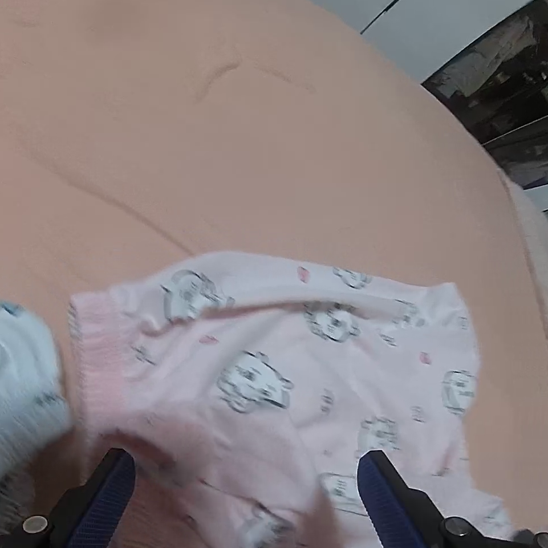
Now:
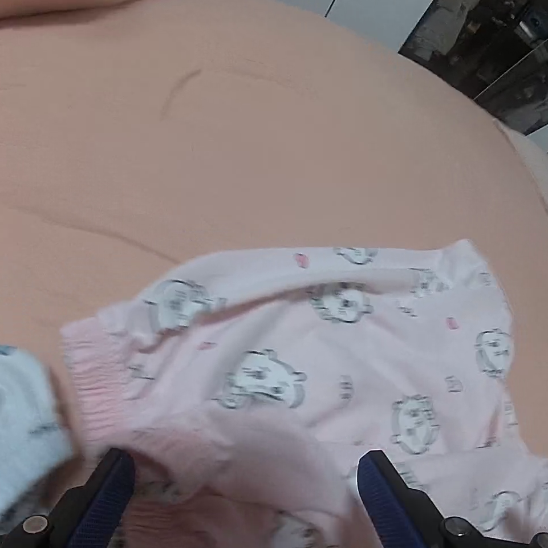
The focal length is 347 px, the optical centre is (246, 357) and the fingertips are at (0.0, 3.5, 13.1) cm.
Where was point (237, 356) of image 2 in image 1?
[233, 354]
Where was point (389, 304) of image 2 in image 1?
[372, 329]
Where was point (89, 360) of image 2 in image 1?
[98, 335]
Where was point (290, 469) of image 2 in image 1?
[275, 469]
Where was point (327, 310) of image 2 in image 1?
[318, 325]
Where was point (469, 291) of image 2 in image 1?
[446, 331]
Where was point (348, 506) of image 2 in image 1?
[319, 509]
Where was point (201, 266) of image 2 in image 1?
[213, 262]
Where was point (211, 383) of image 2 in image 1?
[209, 377]
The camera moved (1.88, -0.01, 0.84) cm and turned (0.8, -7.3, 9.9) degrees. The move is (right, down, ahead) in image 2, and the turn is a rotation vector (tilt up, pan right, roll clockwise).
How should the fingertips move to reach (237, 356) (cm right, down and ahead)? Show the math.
Same point in image 1: (233, 354)
Lens distortion: small
Without the rotation = (233, 354) rotated by (-0.8, 7.3, -9.9) degrees = (277, 357)
Shift in x = 277 - 237 = 40 px
Pixels from centre = 277 - 246 = 31 px
Depth = (focal length * move right - pixels from centre * move ahead) / shift = (347 * 1.88 - 31 * 0.84) / 40 = (652.36 - 26.04) / 40 = 626.32 / 40 = 15.7 cm
Right of the camera = (x - centre x) * depth / focal length = (237 - 246) * 15.7 / 347 = -0.4 cm
Down from the camera = (y - centre y) * depth / focal length = (356 - 357) * 15.7 / 347 = 0.0 cm
Offset = (right, down, depth) - fingertips = (-0.4, 0.0, 15.7) - (0.0, 3.5, 13.1) = (-0.4, -3.5, 2.6) cm
Between the fingers? no
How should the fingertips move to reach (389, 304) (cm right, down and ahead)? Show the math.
Same point in image 1: (372, 329)
Lens distortion: too large to triangulate
Estimated depth ≈ 20.1 cm
Right of the camera ≈ 8.9 cm
Down from the camera ≈ -3.3 cm
Offset = (right, down, depth) - fingertips = (8.9, -3.3, 20.1) - (0.0, 3.5, 13.1) = (8.9, -6.8, 7.0) cm
Between the fingers? no
